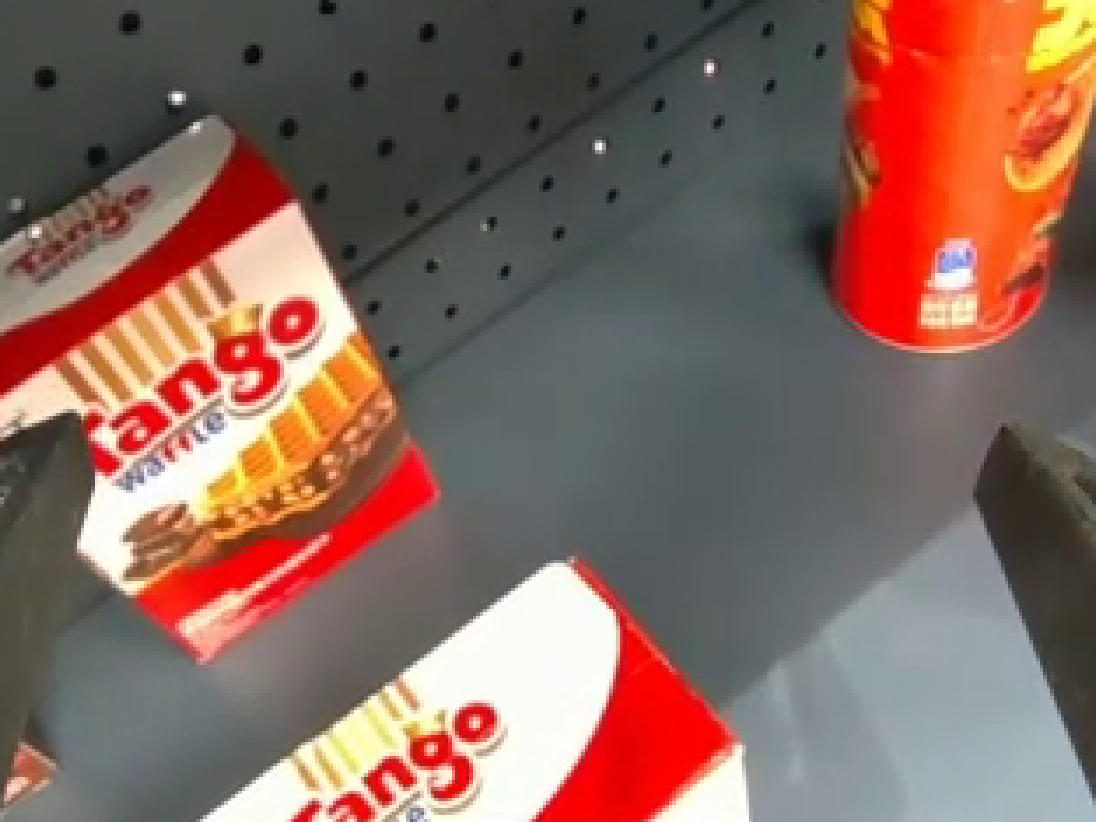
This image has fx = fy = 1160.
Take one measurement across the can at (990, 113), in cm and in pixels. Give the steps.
Actual size ≈ 6.0 cm
Endpoints: (848, 105), (1089, 120)
Size in the image = √((1089 − 848)² + (120 − 105)²) = 241 px
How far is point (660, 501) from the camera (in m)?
0.365
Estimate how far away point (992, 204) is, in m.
0.314
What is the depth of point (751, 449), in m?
0.366
